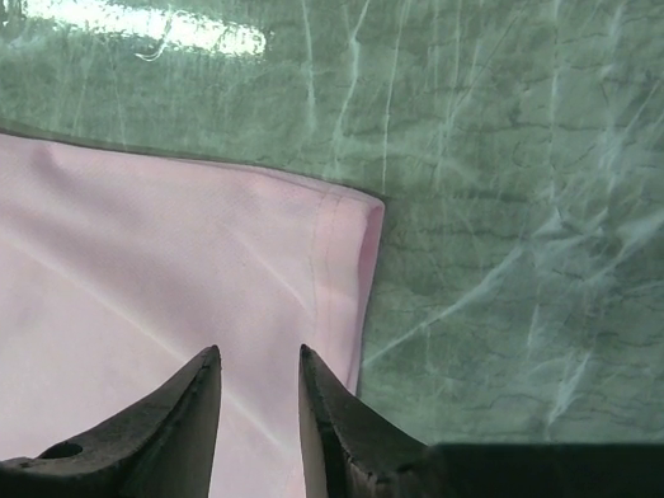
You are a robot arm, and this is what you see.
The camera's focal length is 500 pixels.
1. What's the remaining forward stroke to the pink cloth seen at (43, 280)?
7.1 centimeters
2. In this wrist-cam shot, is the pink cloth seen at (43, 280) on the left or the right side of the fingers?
left
